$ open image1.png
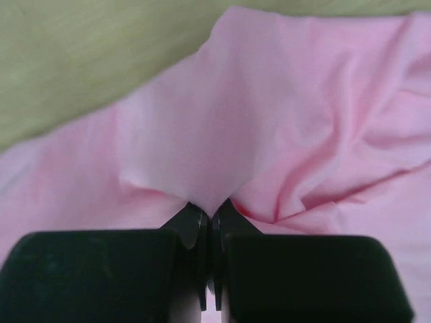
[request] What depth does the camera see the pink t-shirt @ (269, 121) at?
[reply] about 17 centimetres
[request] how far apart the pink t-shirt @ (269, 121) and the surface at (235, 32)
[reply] about 6 centimetres
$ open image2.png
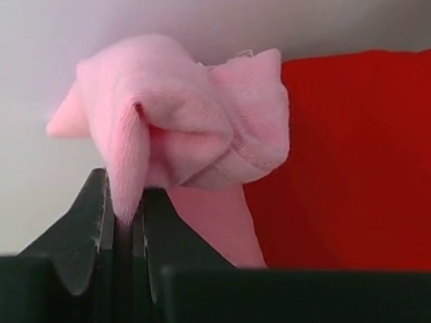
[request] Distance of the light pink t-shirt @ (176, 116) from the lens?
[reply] about 13 centimetres
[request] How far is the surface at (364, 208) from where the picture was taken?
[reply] about 30 centimetres
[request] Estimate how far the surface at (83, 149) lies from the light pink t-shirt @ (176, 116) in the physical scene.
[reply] about 22 centimetres
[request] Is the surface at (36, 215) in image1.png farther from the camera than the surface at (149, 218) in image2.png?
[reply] yes
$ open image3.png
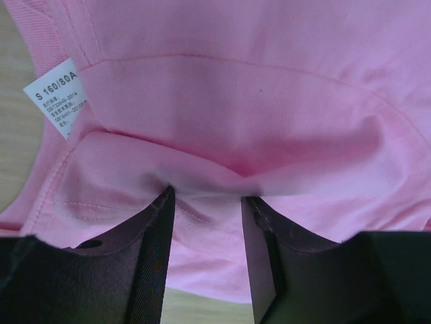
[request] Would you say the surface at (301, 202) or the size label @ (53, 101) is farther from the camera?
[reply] the surface at (301, 202)
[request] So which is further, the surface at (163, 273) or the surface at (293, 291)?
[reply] the surface at (163, 273)
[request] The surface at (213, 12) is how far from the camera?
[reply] about 11 centimetres
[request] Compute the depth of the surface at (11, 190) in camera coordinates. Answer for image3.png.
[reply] about 15 centimetres
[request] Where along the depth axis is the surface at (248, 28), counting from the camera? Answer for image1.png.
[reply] about 16 centimetres
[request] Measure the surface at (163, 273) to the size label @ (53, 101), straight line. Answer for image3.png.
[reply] about 9 centimetres
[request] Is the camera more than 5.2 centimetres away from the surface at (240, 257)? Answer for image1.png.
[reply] no
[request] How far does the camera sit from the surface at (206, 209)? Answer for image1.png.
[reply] about 11 centimetres
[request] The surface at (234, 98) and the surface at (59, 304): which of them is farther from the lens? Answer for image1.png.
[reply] the surface at (234, 98)
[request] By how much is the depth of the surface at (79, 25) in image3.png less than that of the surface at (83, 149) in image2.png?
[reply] 23 centimetres
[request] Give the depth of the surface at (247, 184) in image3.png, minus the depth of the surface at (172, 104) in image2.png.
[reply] 2 centimetres
